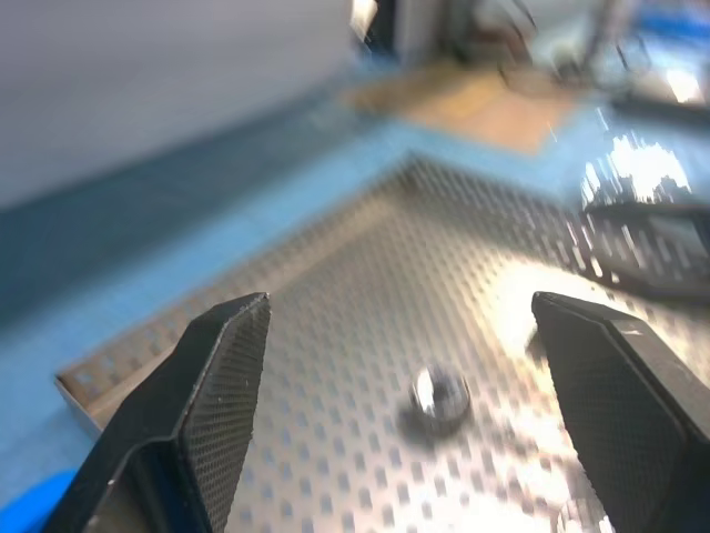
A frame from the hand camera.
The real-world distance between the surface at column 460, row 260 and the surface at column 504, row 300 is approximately 6cm.
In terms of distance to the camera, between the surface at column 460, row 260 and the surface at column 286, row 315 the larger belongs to the surface at column 460, row 260.
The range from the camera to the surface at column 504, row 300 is 36cm.
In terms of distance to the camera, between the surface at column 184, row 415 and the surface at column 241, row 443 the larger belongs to the surface at column 241, row 443.
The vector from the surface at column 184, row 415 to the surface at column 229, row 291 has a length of 30cm.
